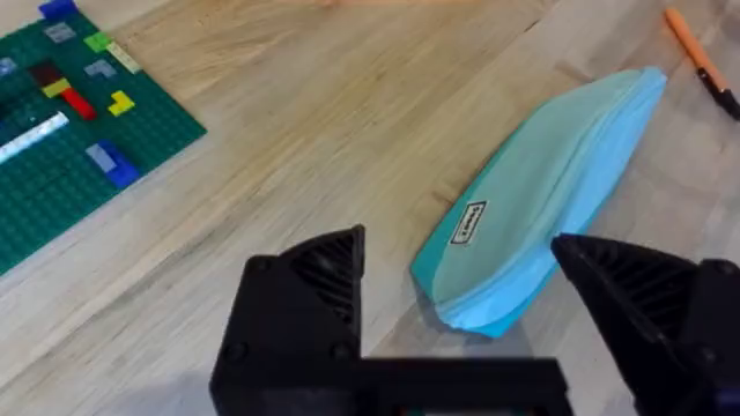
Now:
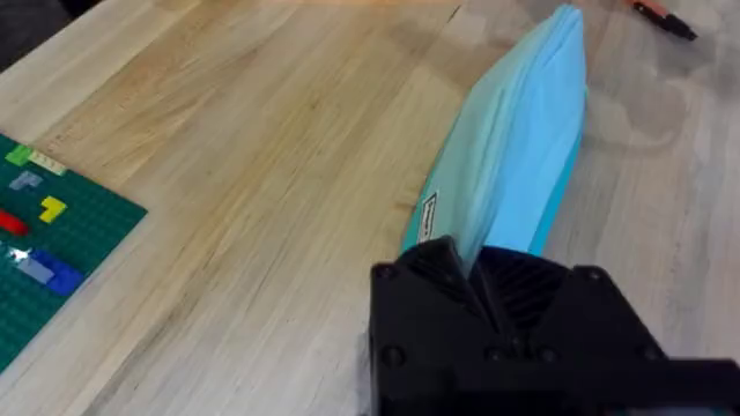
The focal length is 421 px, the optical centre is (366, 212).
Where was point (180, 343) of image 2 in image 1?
[215, 260]
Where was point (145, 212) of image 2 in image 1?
[204, 131]
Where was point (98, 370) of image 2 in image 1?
[139, 262]
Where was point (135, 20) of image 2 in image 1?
out of view
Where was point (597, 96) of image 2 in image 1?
[636, 146]
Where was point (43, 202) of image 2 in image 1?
[113, 95]
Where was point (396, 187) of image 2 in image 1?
[435, 177]
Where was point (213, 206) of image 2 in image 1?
[268, 144]
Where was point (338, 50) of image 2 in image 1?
[415, 28]
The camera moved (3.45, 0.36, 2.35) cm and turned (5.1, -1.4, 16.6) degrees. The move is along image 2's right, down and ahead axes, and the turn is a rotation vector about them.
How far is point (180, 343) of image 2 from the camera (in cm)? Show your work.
In image 1: (215, 260)
Lens distortion: small
Without the rotation = (215, 260) rotated by (-5.1, 1.4, -16.6) degrees = (249, 338)
Parallax in x = 249 - 180 = 69 px
Pixels from centre = 249 - 366 = -117 px
Depth = (focal length * move right - pixels from centre * move ahead) / parallax = (421 * 3.45 - (-117) * 2.35) / 69 = (1452.45 - (-274.95)) / 69 = 1727.4 / 69 = 25.0 cm
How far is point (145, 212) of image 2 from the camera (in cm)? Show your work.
In image 1: (204, 131)
Lens distortion: small
Without the rotation = (204, 131) rotated by (-5.1, 1.4, -16.6) degrees = (206, 216)
Parallax in x = 206 - 145 = 61 px
Pixels from centre = 206 - 366 = -160 px
Depth = (focal length * move right - pixels from centre * move ahead) / parallax = (421 * 3.45 - (-160) * 2.35) / 61 = (1452.45 - (-376)) / 61 = 1828.45 / 61 = 30.0 cm
